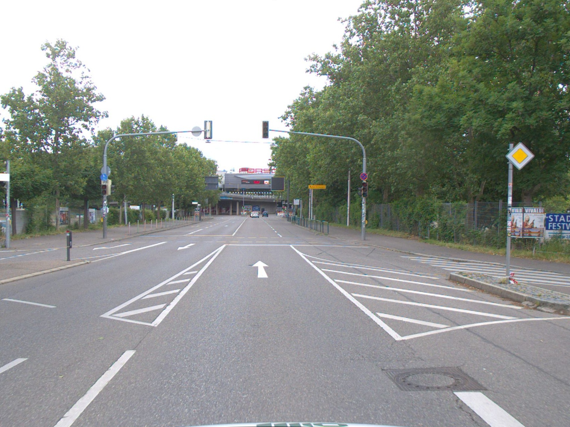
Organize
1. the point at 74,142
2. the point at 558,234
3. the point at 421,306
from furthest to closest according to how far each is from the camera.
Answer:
the point at 74,142, the point at 558,234, the point at 421,306

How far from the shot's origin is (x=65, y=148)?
3444cm

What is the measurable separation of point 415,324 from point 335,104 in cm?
3475

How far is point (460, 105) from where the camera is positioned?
24.2 m

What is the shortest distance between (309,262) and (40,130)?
865 inches

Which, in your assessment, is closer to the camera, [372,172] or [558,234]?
[558,234]

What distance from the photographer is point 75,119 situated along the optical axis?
3804 centimetres

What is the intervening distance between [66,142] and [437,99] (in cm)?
2294

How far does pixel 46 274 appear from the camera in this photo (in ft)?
47.0

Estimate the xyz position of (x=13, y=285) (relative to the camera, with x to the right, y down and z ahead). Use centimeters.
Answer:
(-587, 147, 1229)

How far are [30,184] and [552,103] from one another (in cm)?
2483

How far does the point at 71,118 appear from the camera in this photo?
1466 inches

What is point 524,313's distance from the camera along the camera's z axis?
9470mm

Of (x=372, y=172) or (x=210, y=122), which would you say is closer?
(x=210, y=122)

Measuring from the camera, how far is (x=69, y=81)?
35.0 meters

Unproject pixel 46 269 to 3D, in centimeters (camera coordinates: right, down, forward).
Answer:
(-619, 139, 1484)

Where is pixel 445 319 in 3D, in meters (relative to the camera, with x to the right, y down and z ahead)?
(2.45, 1.53, 8.81)

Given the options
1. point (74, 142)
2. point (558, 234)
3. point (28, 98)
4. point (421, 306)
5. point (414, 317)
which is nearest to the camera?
point (414, 317)

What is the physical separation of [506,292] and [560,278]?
574 cm

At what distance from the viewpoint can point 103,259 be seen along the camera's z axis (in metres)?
18.6

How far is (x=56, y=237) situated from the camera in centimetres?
3165

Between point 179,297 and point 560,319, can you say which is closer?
point 560,319

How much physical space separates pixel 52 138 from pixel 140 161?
1918cm
